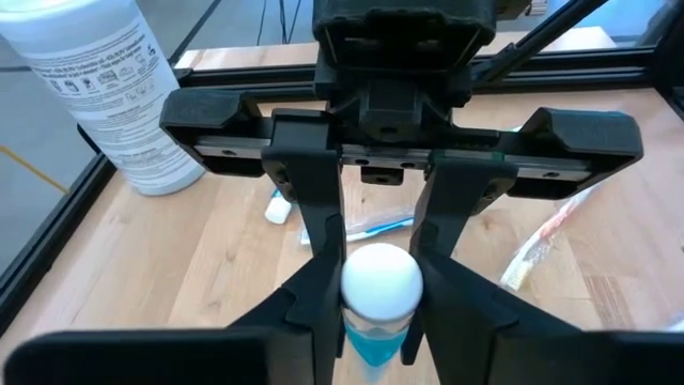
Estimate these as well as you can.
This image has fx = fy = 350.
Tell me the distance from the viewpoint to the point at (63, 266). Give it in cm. 36
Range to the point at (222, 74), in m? 0.55
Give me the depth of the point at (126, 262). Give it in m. 0.36
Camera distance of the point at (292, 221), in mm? 374
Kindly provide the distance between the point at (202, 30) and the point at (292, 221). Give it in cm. 270
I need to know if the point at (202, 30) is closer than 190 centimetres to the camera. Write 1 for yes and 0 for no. 0
